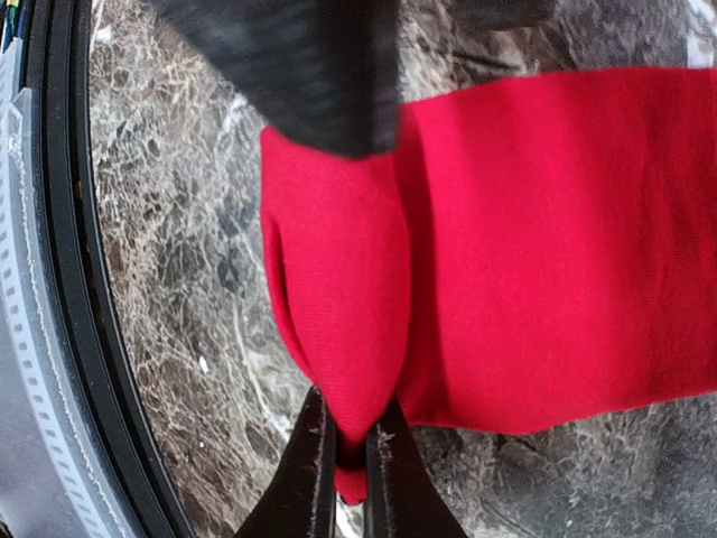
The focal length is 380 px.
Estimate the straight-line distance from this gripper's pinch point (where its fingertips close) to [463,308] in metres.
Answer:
0.03

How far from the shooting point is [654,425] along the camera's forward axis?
0.240ft

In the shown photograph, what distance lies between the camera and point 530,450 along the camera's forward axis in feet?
0.28

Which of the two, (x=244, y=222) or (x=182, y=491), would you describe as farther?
(x=182, y=491)

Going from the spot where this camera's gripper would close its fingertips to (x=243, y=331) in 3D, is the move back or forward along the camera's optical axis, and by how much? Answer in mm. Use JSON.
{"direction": "forward", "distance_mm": 30}

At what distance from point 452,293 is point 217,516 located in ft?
0.43

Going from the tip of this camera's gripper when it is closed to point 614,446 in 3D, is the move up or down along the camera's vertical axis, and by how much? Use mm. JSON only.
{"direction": "down", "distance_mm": 17}

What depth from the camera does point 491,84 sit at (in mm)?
76

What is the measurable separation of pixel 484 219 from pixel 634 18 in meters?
0.07

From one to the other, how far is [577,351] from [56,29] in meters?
0.26

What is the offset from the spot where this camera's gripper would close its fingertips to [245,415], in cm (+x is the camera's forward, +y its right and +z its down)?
(3.4, -3.4, 1.7)

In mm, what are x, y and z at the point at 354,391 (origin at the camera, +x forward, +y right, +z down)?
(70, 1, 23)

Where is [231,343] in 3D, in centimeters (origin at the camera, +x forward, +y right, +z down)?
(11.3, -3.6, 2.3)

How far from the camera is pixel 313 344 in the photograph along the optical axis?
0.07 meters

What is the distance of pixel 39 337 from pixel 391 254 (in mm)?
193

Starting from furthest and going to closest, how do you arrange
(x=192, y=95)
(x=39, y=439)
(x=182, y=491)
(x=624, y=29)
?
(x=39, y=439) > (x=182, y=491) > (x=192, y=95) > (x=624, y=29)

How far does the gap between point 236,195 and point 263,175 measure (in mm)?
27

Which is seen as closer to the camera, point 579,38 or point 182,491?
point 579,38

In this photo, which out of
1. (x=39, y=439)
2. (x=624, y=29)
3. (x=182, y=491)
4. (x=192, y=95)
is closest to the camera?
(x=624, y=29)

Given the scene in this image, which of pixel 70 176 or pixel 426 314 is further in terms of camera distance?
pixel 70 176

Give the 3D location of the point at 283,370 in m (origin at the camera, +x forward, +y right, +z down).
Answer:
(0.107, -0.018, 0.029)

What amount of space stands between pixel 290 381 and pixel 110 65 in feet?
0.47

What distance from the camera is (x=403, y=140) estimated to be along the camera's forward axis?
83 millimetres

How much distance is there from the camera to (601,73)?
0.07 m

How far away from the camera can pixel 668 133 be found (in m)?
0.06

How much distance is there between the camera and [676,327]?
0.07 m

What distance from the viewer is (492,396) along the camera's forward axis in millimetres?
81
